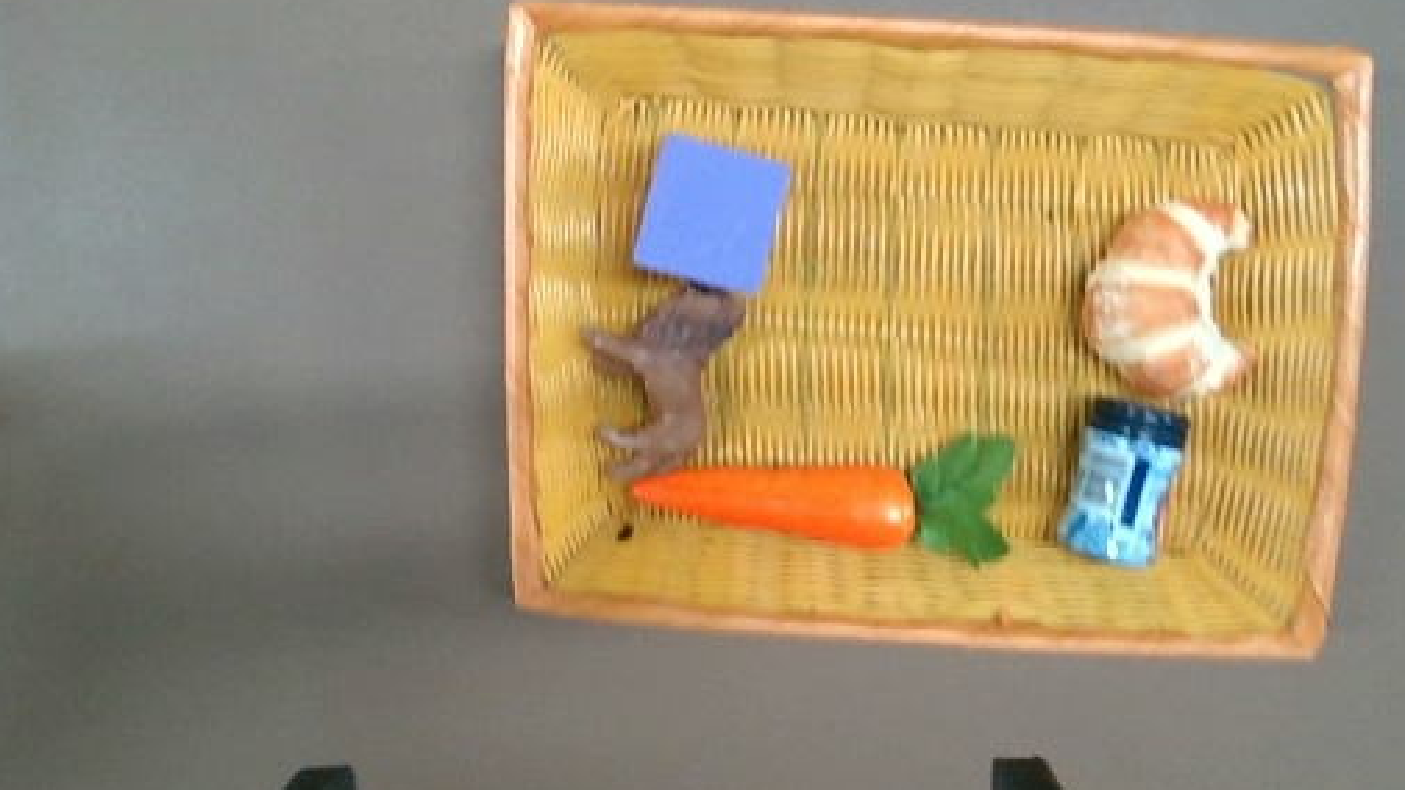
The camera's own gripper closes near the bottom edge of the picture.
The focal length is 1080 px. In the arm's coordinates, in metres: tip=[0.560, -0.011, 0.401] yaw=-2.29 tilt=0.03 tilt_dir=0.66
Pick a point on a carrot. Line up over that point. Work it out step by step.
Carrot: pixel (836, 504)
Going straight down, the gripper lands at: (748, 415)
Offset right in the image ≈ 0.044 m
Offset up in the image ≈ -0.043 m
Image right, in the arm's axes = (cos(yaw), sin(yaw)) = (cos(-2.29), sin(-2.29)) = (-0.659, -0.752)
Image up, in the arm's axes = (-sin(yaw), cos(yaw)) = (0.752, -0.659)
Move = offset right × image right + offset up × image up = 0.044 × (-0.659, -0.752) + (-0.043) × (0.752, -0.659) = (-0.061, -0.005) m
New position = tip + move = (0.560, -0.011) + (-0.061, -0.005) = (0.499, -0.016) m
Distance to move = √((-0.061)² + (-0.005)²) = 0.061 m
Lined up already (within 0.02 m)? 0.061 ≥ 0.02, so no
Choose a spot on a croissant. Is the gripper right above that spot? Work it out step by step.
Croissant: pixel (1150, 318)
Going straight down, the gripper lands at: (748, 415)
Offset right in the image ≈ 0.193 m
Offset up in the image ≈ 0.050 m
Image right, in the arm's axes = (cos(yaw), sin(yaw)) = (cos(-2.29), sin(-2.29)) = (-0.659, -0.752)
Image up, in the arm's axes = (-sin(yaw), cos(yaw)) = (0.752, -0.659)
Move = offset right × image right + offset up × image up = 0.193 × (-0.659, -0.752) + 0.050 × (0.752, -0.659) = (-0.090, -0.178) m
New position = tip + move = (0.560, -0.011) + (-0.090, -0.178) = (0.470, -0.189) m
Distance to move = √((-0.090)² + (-0.178)²) = 0.199 m
Lined up (within 0.02 m)? 0.199 ≥ 0.02, so no
